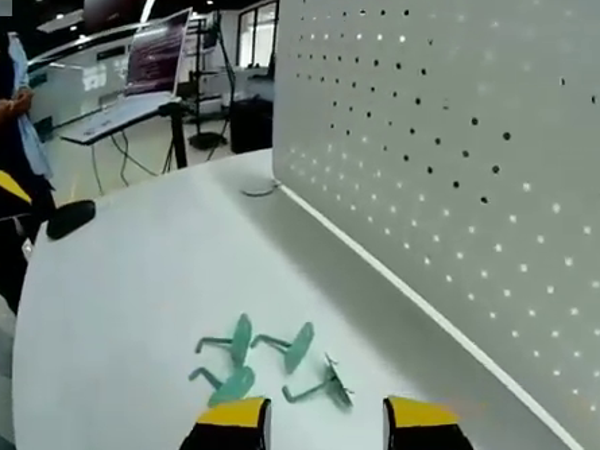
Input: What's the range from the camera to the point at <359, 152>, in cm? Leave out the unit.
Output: 27.6
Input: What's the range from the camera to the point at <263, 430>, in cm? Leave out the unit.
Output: 7.1
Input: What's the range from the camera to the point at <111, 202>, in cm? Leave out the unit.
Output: 41.9
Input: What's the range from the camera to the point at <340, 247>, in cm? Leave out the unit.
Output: 32.7
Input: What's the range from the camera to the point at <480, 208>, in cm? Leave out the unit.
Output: 17.8
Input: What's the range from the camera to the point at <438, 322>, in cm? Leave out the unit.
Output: 23.4
